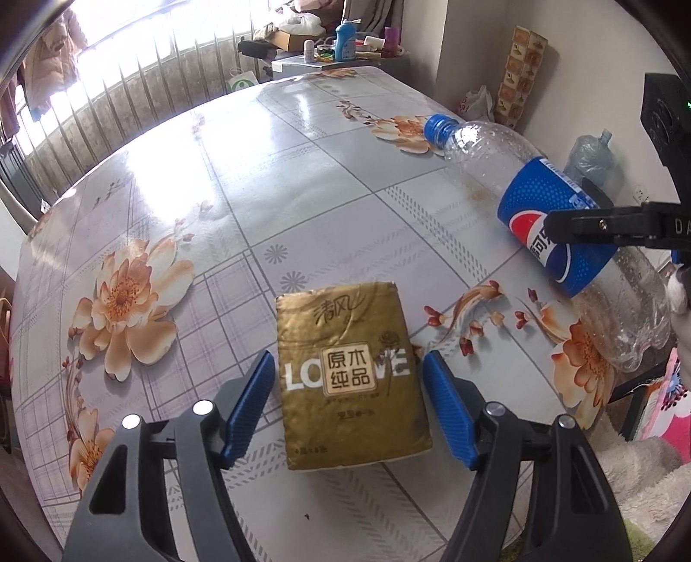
sensor-to-point x=496, y=209 distance	18.7 centimeters
nearest to cam (point x=419, y=154|point x=523, y=378)	point x=523, y=378
point x=170, y=241 depth (from camera)	16.5 centimeters
